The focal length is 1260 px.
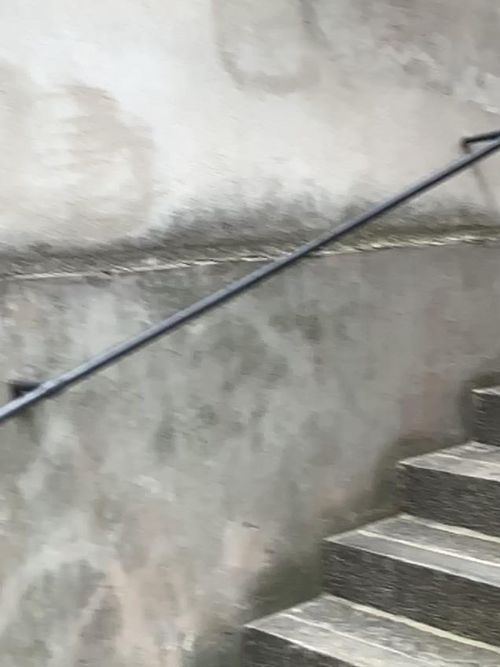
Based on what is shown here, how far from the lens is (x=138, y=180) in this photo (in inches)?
124

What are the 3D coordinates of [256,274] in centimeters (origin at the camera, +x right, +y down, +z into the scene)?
(2, -15, 332)

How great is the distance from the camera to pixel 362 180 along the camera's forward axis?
11.9 ft

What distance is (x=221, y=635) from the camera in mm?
3210

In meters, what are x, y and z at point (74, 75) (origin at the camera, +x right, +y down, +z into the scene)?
(-0.42, -0.61, 3.05)

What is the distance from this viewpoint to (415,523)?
10.9 feet

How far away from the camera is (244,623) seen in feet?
10.6

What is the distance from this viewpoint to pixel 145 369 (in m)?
3.09

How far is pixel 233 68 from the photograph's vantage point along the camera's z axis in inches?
132

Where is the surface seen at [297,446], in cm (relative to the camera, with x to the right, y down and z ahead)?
(13, 31, 340)

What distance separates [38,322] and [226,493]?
0.70m

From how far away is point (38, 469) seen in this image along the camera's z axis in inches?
114

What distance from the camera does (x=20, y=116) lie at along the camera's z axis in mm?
2950
